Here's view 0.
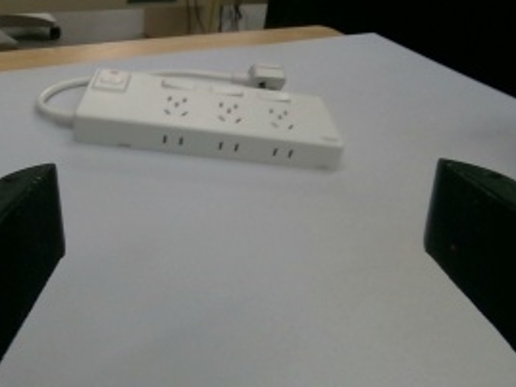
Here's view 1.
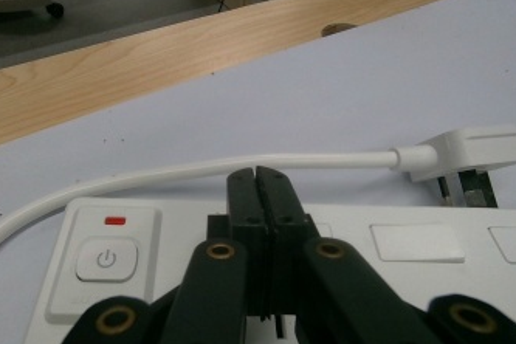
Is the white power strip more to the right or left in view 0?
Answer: left
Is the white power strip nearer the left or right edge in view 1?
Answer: right
